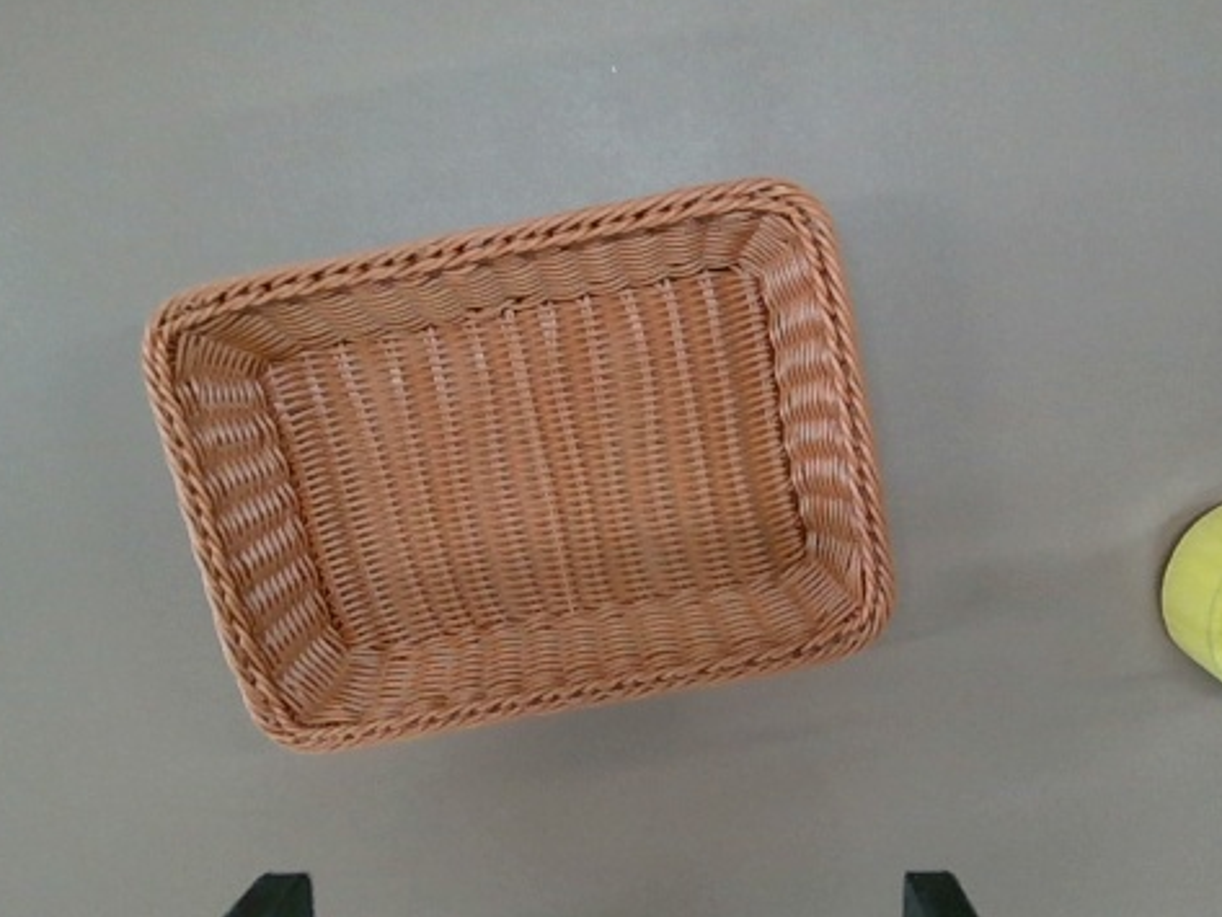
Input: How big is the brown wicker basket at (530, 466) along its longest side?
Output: 0.340 m.
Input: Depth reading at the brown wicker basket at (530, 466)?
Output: 0.550 m.
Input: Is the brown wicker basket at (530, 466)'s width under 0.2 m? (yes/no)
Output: No.
